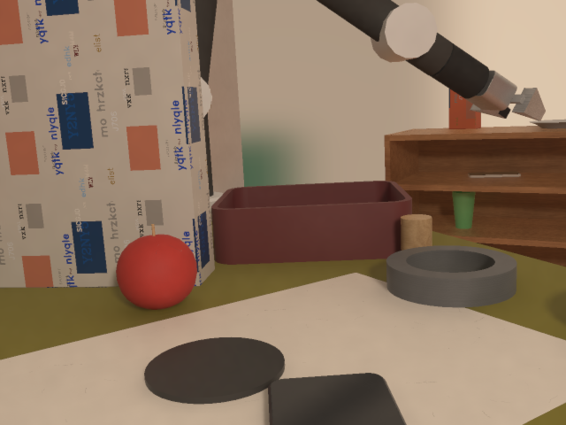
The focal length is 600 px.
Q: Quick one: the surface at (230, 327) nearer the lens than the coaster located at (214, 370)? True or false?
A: False.
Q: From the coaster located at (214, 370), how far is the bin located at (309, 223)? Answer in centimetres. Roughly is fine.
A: 28 centimetres.
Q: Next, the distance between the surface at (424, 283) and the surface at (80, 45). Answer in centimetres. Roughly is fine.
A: 37 centimetres.
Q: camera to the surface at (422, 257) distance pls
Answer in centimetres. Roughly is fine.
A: 57 centimetres.
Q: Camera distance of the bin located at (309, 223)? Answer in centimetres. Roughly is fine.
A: 64 centimetres.
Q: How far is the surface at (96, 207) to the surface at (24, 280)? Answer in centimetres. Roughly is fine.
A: 11 centimetres.
